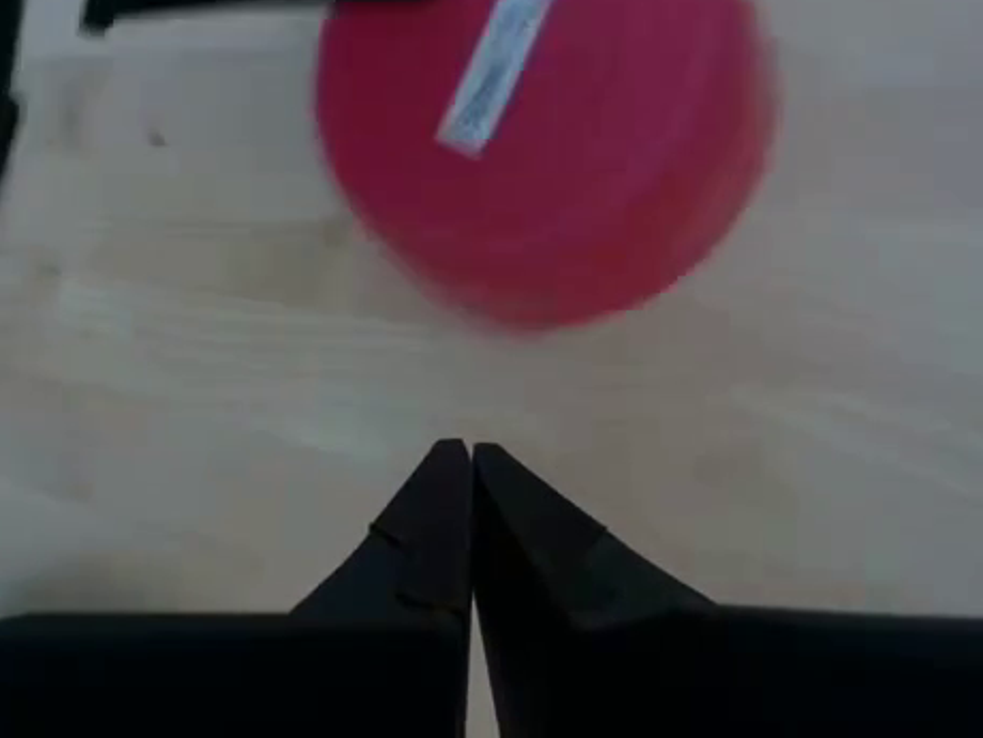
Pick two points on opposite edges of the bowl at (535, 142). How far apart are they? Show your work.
True span ≈ 7.7 cm
Edge pixels: (544, 13), (544, 326)
Span in pixels = 326 - 13 = 313 px
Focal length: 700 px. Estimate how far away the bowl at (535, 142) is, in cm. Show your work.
Distance from the camera = focal length · true span / span in pixels = 700 · 7.7 / 313 = 17.2 cm
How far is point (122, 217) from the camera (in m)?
0.260
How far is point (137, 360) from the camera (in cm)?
25.1
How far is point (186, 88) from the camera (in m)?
0.252
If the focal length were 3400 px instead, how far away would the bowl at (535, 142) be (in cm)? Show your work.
Distance from the camera = focal length · true span / span in pixels = 3400 · 7.7 / 313 = 83.6 cm
